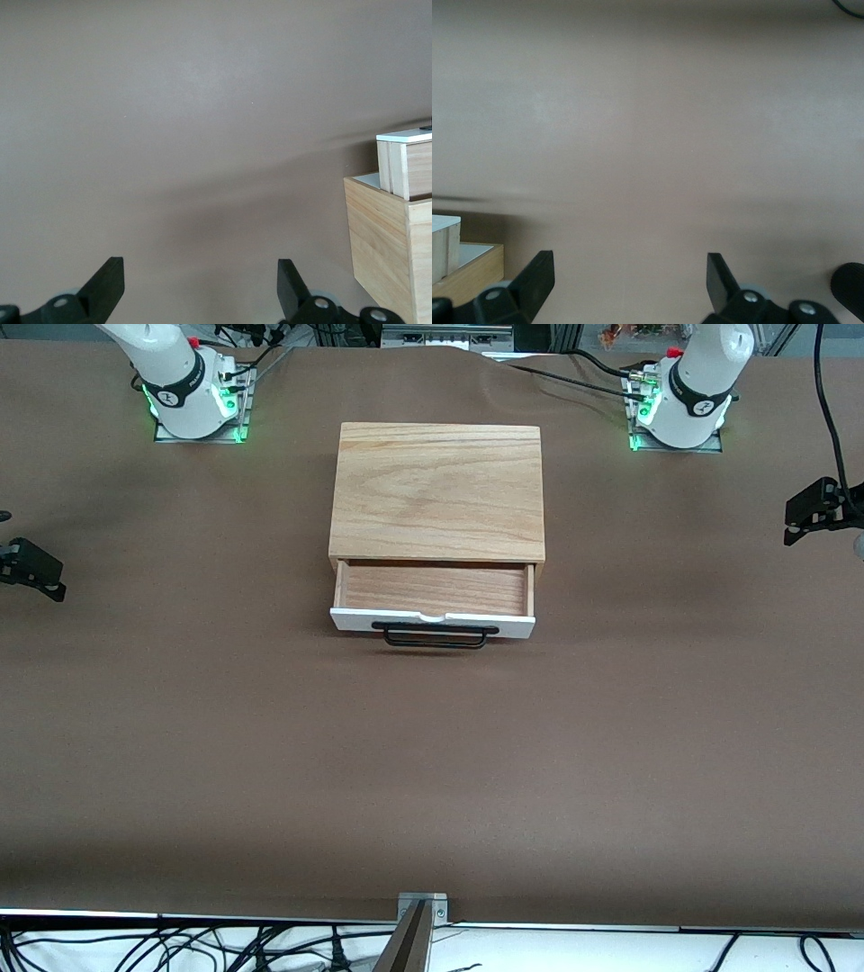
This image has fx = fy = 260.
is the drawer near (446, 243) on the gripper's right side No.
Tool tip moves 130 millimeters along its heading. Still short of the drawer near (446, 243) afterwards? Yes.
